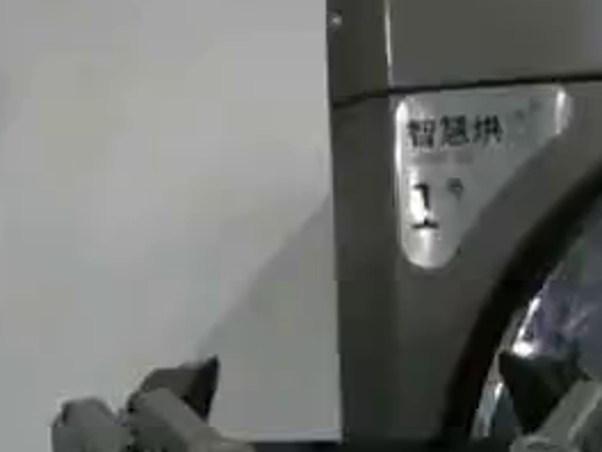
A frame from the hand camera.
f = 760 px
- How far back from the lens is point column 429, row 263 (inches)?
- I'd say 20.1in.
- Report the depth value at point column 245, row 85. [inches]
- Roughly 43.3in from the viewpoint.
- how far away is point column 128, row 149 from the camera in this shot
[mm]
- It's 1091mm away.
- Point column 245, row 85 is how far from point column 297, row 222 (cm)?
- approx 22.0cm
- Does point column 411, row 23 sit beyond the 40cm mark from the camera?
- Yes
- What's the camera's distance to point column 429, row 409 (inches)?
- 19.4in or so.
